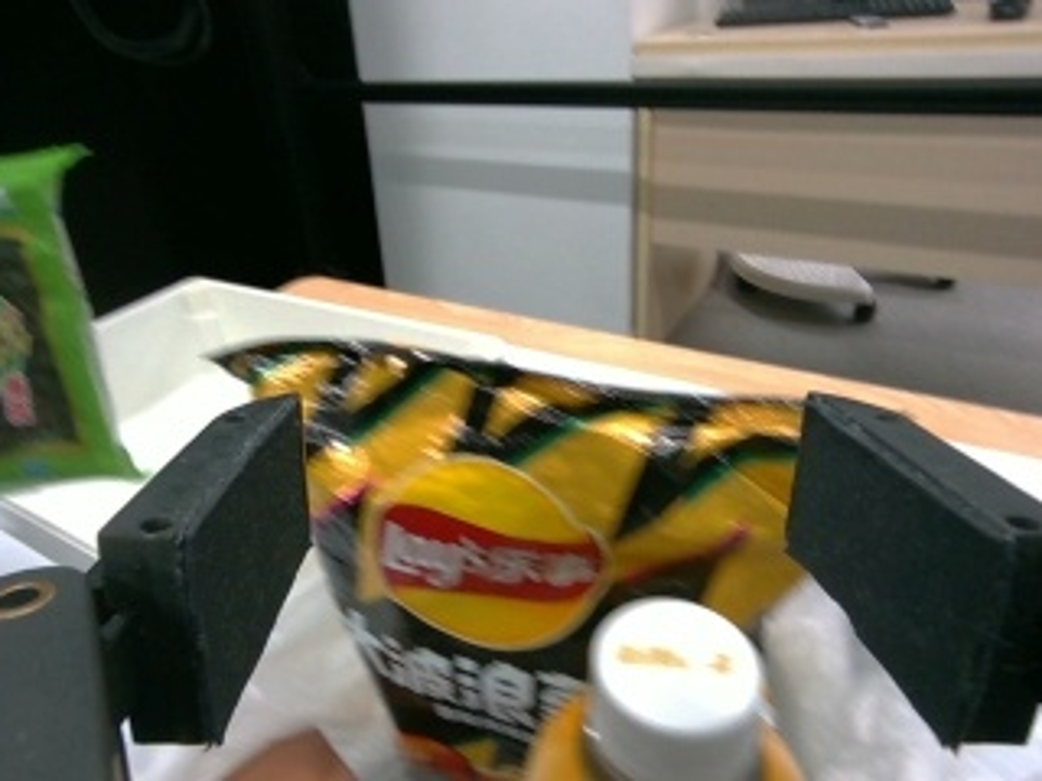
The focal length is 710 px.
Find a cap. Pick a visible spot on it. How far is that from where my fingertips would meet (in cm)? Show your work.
Where the fingertips would meet: at (546, 431), depth ≈ 11.2 cm
Cap: at (675, 668), depth ≈ 12.6 cm
Forward = object depth - fingertip depth = 12.6 - 11.2 = 1.4 cm
Right of the fingertips ≈ 2.4 cm
Down from the fingertips ≈ 4.3 cm
Distance = √(forward² + right² + down²) = √(1.4² + 2.4² + 4.3²) = 5.1 cm
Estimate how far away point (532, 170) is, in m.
1.62
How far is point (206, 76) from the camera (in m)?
1.53
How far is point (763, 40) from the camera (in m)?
1.27
